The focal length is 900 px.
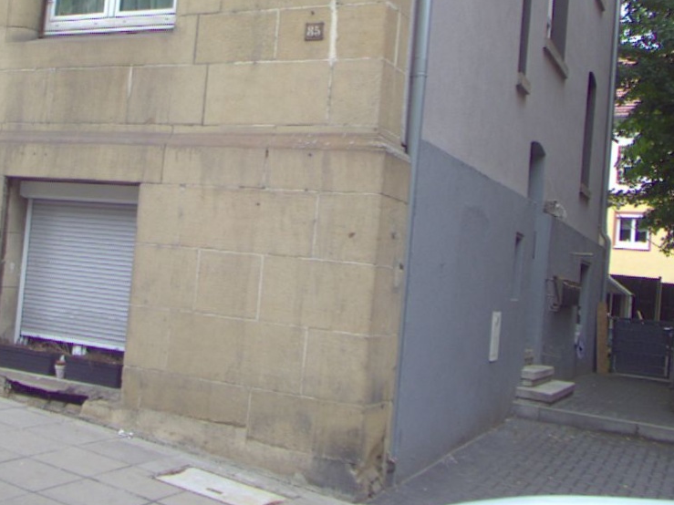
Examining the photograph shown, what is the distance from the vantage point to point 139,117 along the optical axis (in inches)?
279

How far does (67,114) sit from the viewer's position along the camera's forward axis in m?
7.35

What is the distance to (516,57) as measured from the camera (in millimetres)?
10108

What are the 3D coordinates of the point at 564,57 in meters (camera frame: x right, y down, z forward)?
(3.06, -2.59, 12.93)

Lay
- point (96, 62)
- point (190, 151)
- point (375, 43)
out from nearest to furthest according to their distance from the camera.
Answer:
1. point (375, 43)
2. point (190, 151)
3. point (96, 62)

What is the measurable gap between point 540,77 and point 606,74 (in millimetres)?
6155

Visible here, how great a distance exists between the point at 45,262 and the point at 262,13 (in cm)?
286

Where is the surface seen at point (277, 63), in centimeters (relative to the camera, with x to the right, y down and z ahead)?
(-45, -135, 666)

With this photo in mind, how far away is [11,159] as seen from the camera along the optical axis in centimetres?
745

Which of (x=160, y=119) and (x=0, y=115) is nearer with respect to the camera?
(x=160, y=119)

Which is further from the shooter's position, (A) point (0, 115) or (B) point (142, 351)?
(A) point (0, 115)

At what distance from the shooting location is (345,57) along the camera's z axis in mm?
6452

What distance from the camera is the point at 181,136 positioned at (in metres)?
6.89

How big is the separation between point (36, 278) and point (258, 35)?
289cm

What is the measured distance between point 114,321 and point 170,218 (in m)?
1.12

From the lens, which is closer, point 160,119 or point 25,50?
point 160,119

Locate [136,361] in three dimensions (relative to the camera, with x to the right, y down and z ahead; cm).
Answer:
(-156, 82, 685)

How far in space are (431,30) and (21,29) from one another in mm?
3593

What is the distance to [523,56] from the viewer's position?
10785 mm

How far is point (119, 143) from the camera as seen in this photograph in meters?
7.03

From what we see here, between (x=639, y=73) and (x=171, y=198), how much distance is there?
13.2 metres

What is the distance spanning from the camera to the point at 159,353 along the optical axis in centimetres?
678

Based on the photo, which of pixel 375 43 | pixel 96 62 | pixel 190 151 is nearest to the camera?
pixel 375 43
